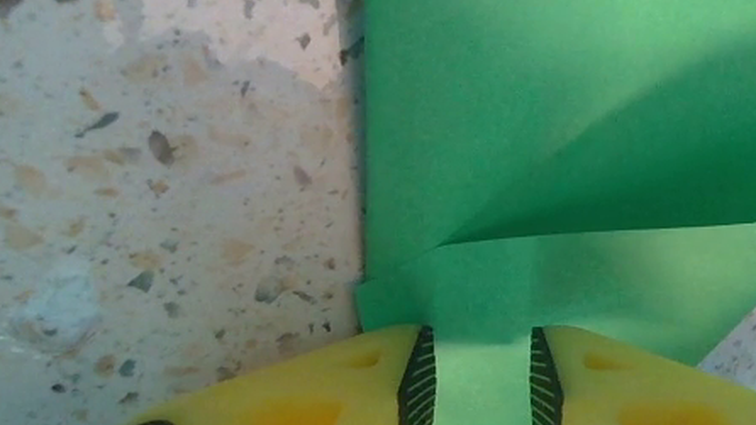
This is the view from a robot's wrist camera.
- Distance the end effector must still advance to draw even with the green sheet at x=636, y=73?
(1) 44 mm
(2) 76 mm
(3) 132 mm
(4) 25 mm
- 4
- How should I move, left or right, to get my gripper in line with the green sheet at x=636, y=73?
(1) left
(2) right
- 2
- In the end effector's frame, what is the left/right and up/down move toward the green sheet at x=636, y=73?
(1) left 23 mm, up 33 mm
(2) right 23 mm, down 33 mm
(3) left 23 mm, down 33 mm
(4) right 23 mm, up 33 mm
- 4
